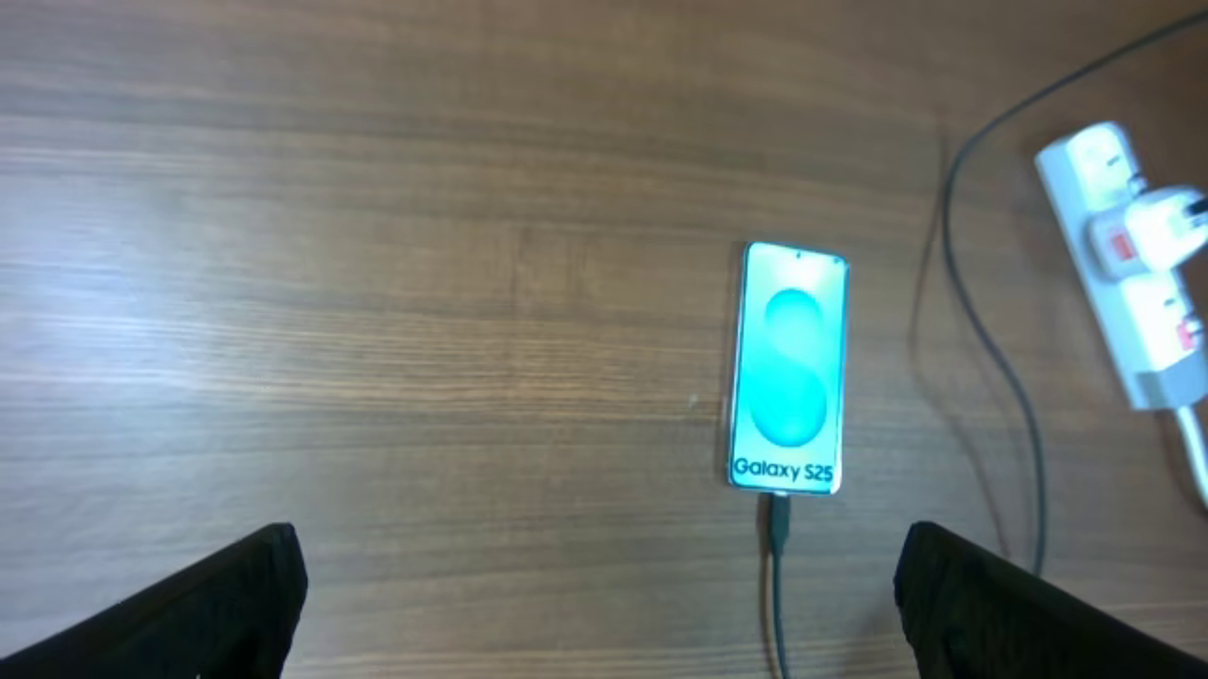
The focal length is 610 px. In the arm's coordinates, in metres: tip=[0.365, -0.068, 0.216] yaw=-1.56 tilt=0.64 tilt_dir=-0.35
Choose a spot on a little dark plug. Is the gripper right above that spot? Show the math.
Little dark plug: at (774, 519)
Going straight down, the gripper lands at: (488, 462)
Offset right in the image: about 0.166 m
Offset up in the image: about -0.035 m
Image right, in the arm's axes = (cos(yaw), sin(yaw)) = (cos(-1.56), sin(-1.56)) = (0.011, -1.000)
Image up, in the arm's axes = (-sin(yaw), cos(yaw)) = (1.000, 0.011)
Move = offset right * image right + offset up * image up = 0.166 * (0.011, -1.000) + (-0.035) * (1.000, 0.011) = (-0.033, -0.166) m
New position = tip + move = (0.365, -0.068) + (-0.033, -0.166) = (0.332, -0.234) m
Length of the move = sqrt((-0.033)^2 + (-0.166)^2) = 0.169 m
Lined up (within 0.02 m)? 0.169 >= 0.02, so no
